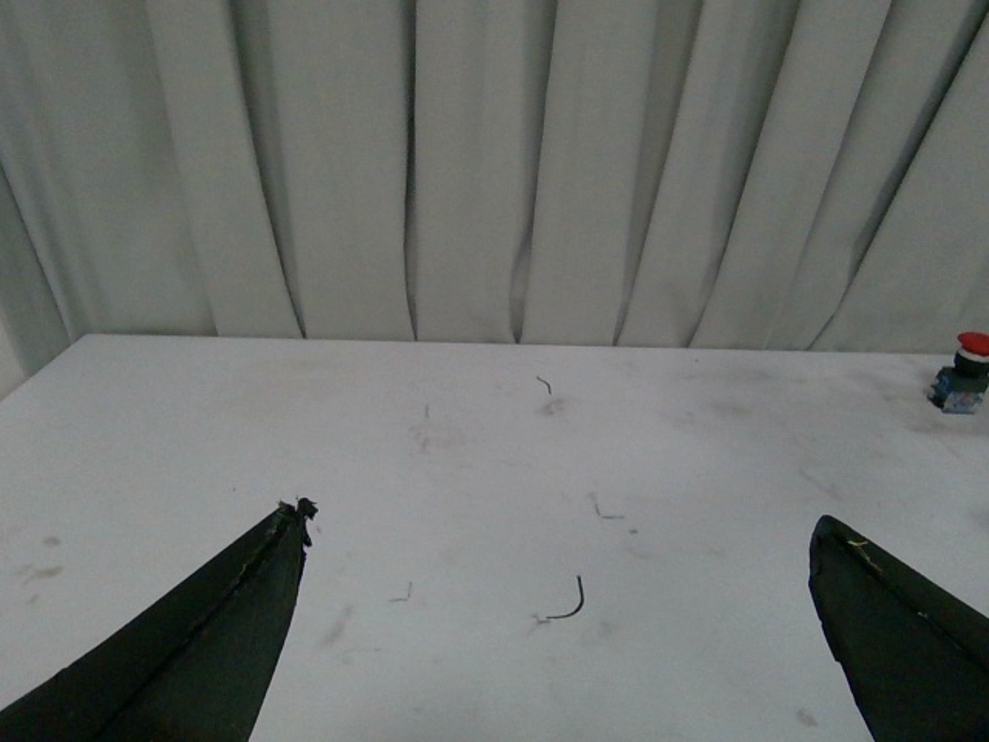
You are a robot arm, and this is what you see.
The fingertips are 25.8 cm off the table.
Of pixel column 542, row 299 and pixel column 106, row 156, pixel column 106, row 156 is higher.
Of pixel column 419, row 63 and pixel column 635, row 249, pixel column 419, row 63 is higher.
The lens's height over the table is 32.9 cm.
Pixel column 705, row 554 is 0.0 cm above the table.
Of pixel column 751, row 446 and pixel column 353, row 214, pixel column 751, row 446 is lower.
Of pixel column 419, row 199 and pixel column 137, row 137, pixel column 419, row 199 is lower.
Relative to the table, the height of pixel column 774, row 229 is 15.4 cm.
